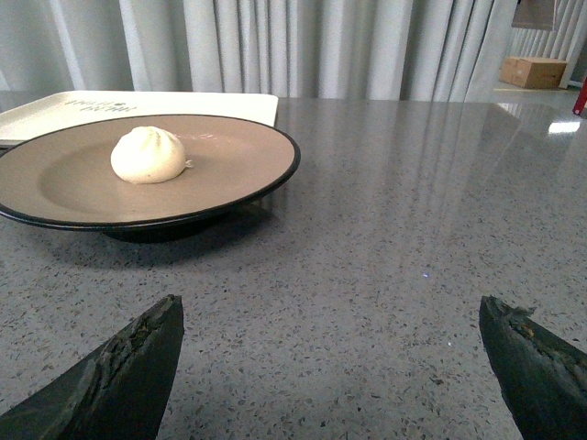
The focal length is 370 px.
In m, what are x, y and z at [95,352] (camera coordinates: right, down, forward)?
(-0.041, 0.026, 0.074)

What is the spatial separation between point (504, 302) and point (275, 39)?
0.587 m

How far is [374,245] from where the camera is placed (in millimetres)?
262

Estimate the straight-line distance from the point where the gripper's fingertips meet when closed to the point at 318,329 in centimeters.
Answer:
9.7

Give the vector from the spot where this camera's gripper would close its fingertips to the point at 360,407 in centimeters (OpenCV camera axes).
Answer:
(2.1, 5.6, 5.4)

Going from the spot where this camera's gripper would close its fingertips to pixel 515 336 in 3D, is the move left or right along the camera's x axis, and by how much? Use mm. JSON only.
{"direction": "right", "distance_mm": 44}

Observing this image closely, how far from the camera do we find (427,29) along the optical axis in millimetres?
639

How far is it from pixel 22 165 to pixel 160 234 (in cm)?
10.8

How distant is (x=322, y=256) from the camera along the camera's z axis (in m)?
0.249

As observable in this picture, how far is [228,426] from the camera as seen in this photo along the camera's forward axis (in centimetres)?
14.7

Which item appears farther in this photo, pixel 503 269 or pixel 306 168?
pixel 306 168

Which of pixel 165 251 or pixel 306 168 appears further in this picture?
pixel 306 168

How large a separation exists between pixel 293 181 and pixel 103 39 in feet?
1.793

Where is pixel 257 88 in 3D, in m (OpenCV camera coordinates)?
(-0.069, -0.258, 0.691)

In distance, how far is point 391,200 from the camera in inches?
12.81

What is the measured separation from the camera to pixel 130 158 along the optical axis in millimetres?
274

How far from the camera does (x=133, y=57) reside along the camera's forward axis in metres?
0.652

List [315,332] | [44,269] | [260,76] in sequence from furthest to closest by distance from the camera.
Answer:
1. [260,76]
2. [44,269]
3. [315,332]

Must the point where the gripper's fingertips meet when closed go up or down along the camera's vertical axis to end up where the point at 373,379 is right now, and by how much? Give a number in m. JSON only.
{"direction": "down", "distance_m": 0.048}

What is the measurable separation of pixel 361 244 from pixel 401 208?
0.237 feet

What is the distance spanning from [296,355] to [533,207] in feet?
0.870

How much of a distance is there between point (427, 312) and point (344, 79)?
0.577 m

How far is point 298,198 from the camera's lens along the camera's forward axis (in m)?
0.325

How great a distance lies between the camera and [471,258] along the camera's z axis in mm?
250

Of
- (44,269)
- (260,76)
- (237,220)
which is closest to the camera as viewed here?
(44,269)

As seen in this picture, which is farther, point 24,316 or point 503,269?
point 503,269

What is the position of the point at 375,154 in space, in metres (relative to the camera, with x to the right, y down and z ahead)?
(0.097, -0.083, 0.432)
